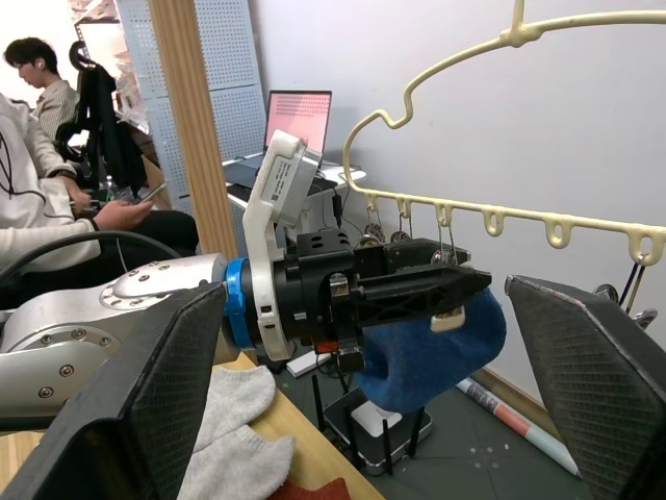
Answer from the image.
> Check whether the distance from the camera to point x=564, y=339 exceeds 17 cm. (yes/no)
No
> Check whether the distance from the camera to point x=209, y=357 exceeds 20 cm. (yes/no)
No
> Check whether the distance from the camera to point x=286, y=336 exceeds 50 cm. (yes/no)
No
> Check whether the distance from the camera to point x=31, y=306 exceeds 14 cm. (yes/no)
Yes
